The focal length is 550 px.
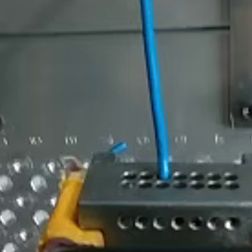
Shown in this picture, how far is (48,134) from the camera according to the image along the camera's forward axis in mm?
306

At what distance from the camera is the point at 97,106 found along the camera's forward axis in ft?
0.974

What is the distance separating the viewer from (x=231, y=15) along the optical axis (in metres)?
0.270

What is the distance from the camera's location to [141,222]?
118 mm

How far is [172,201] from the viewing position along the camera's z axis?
116 mm

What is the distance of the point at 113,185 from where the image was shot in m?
0.124

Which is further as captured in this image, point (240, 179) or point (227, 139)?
point (227, 139)

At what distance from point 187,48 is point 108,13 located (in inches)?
1.75

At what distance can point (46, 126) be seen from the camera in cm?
30.6

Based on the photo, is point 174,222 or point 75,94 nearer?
point 174,222

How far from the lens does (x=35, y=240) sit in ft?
1.043

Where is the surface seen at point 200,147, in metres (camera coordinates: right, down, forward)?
(0.039, 0.011, 0.286)

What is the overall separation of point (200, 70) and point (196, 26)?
0.022m

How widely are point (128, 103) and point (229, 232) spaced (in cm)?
18.2

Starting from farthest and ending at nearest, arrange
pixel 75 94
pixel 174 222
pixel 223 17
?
pixel 75 94, pixel 223 17, pixel 174 222

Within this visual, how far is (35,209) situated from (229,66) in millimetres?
135

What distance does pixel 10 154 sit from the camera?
0.314 metres

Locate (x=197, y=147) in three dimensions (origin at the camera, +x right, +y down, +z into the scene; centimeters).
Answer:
(3.8, 1.1, 28.7)

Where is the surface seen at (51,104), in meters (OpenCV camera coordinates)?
(-0.040, -0.011, 0.303)

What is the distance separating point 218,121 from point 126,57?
0.191 ft

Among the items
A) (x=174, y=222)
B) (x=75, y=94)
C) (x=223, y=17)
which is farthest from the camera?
(x=75, y=94)

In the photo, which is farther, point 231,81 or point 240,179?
point 231,81

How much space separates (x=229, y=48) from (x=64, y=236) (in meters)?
0.182
